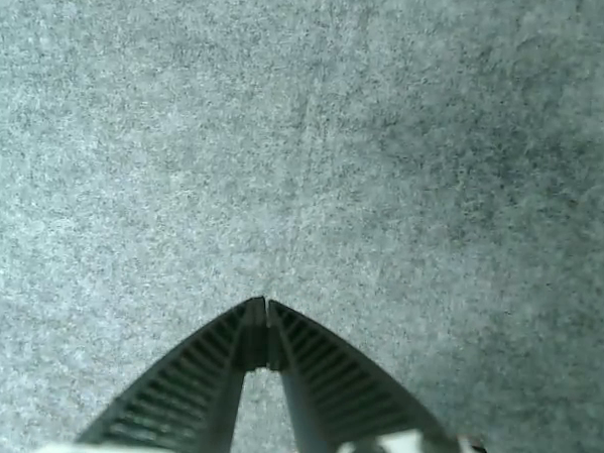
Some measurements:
From where the camera is, is the point at <133, 423> the more distant one compared to the point at <485, 12>?
no
How far does the camera sit from the point at <187, 168> in m?
0.236
Range to the point at <523, 99> in m?
0.219
